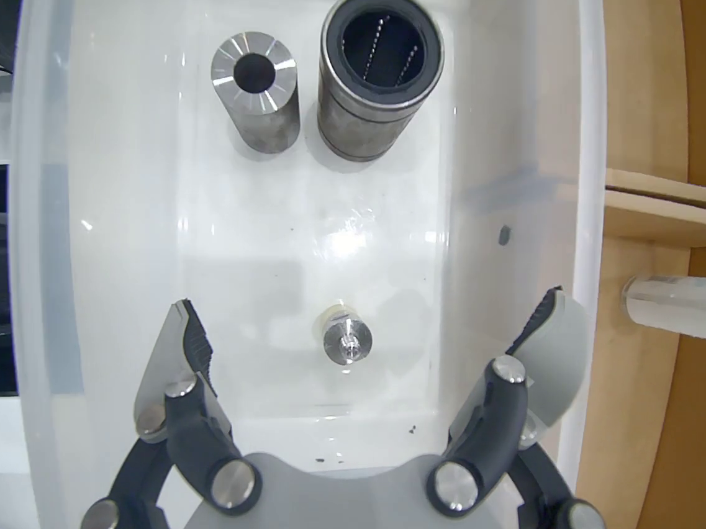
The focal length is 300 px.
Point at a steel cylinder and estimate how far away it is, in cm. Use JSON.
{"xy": [380, 61], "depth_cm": 14.0}
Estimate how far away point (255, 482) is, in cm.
5.6
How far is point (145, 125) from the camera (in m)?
0.165
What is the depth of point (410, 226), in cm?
19.6
